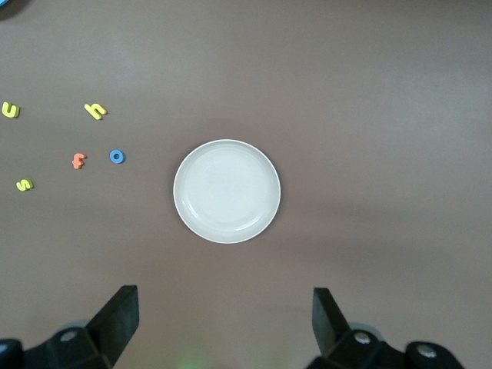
<question>If we only count the gripper's forward direction, how far is the beige plate @ (226, 190) from the fingertips?
Options: 19.3 centimeters | 40.9 centimeters | 28.1 centimeters | 59.5 centimeters</question>
<answer>40.9 centimeters</answer>
<question>I'm trying to aim at the beige plate @ (226, 190) — tell me the sideways and up/down shift.
Options: left 2.6 centimeters; up 0.4 centimeters | right 2.6 centimeters; up 0.4 centimeters</question>
<answer>left 2.6 centimeters; up 0.4 centimeters</answer>
